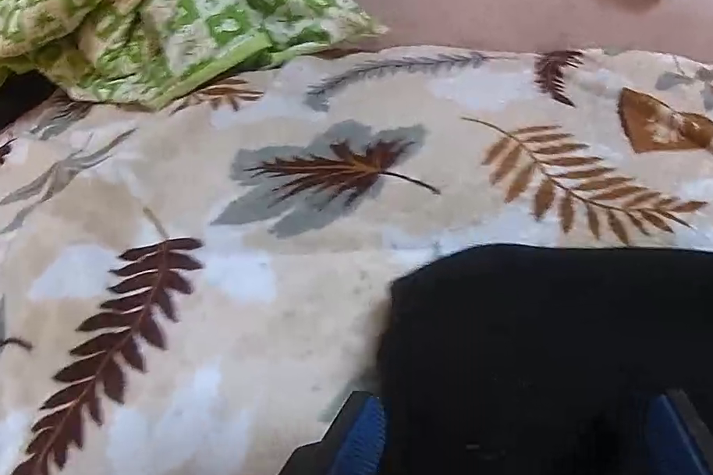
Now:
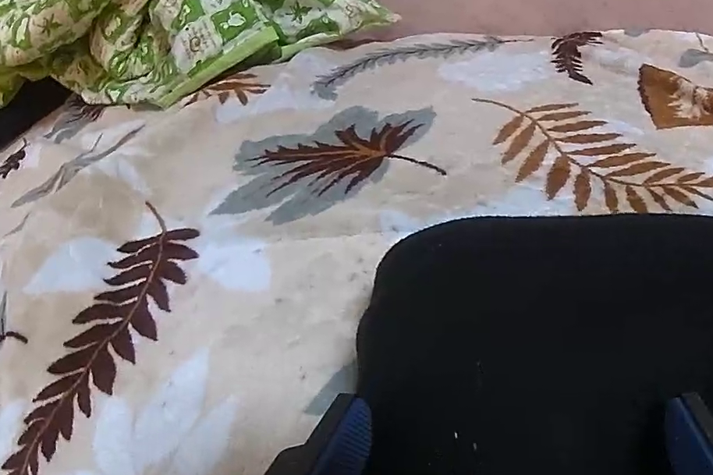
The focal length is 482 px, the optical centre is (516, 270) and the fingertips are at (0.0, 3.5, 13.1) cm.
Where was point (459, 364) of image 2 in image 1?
[477, 379]
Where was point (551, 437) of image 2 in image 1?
[559, 441]
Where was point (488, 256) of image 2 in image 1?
[498, 282]
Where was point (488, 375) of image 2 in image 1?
[503, 388]
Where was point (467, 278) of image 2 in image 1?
[480, 301]
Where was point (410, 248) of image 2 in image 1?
[426, 274]
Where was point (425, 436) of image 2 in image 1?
[440, 441]
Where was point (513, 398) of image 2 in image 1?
[526, 408]
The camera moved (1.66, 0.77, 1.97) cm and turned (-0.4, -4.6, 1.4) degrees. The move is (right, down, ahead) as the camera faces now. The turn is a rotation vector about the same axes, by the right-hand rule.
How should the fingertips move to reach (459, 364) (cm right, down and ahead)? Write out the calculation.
Same point in image 1: (477, 379)
Lens distortion: small
Without the rotation = (477, 379) rotated by (0.4, 4.6, -1.4) degrees = (518, 376)
Disparity in x = 518 - 459 = 59 px
Pixels from centre = 518 - 516 = 2 px
Depth = (focal length * move right - pixels from centre * move ahead) / disparity = (482 * 1.66 - 2 * 1.97) / 59 = (800.12 - 3.94) / 59 = 796.18 / 59 = 13.5 cm
Right of the camera = (x - centre x) * depth / focal length = (459 - 516) * 13.5 / 482 = -1.6 cm
Down from the camera = (y - centre y) * depth / focal length = (364 - 270) * 13.5 / 482 = 2.6 cm
Offset = (right, down, depth) - fingertips = (-1.6, 2.6, 13.5) - (0.0, 3.5, 13.1) = (-1.6, -0.9, 0.4) cm
Between the fingers? maybe
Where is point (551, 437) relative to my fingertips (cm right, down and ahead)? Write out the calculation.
Same point in image 1: (559, 441)
Lens distortion: small
Without the rotation = (559, 441) rotated by (0.4, 4.6, -1.4) degrees = (602, 437)
Disparity in x = 602 - 551 = 51 px
Pixels from centre = 602 - 516 = 86 px
Depth = (focal length * move right - pixels from centre * move ahead) / disparity = (482 * 1.66 - 86 * 1.97) / 51 = (800.12 - 169.42) / 51 = 630.7 / 51 = 12.4 cm
Right of the camera ~ 0.9 cm
Down from the camera ~ 4.5 cm
Offset = (right, down, depth) - fingertips = (0.9, 4.5, 12.4) - (0.0, 3.5, 13.1) = (0.9, 1.0, -0.7) cm
Between the fingers? yes
